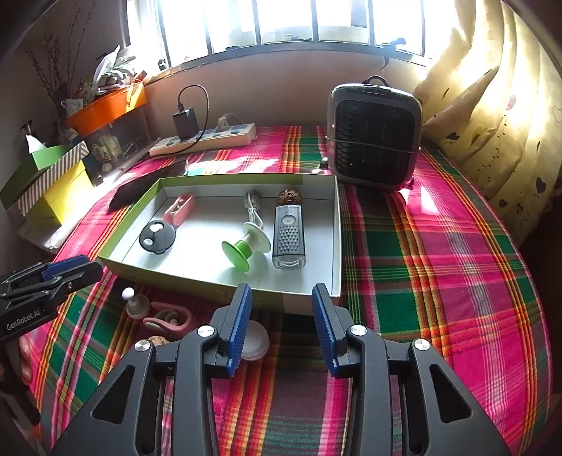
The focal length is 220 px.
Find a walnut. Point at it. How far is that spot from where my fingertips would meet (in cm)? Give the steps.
Where the fingertips would meet: at (281, 294), depth ≈ 12.9 cm
Walnut: at (289, 196), depth ≈ 22.4 cm
Forward = object depth − fingertip depth = 22.4 − 12.9 = 9.5 cm
Right of the fingertips ≈ 0.9 cm
Down from the fingertips ≈ -7.6 cm
Straight-line distance = √(forward² + right² + down²) = √(9.5² + 0.9² + (-7.6)²) = 12.2 cm
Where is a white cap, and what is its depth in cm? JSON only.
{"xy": [254, 340], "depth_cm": 13.2}
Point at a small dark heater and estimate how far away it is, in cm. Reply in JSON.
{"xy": [374, 135], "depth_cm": 21.1}
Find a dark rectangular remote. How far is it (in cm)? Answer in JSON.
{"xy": [288, 237], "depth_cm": 18.5}
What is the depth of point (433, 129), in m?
0.350
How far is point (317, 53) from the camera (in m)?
0.370
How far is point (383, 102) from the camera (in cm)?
18.3
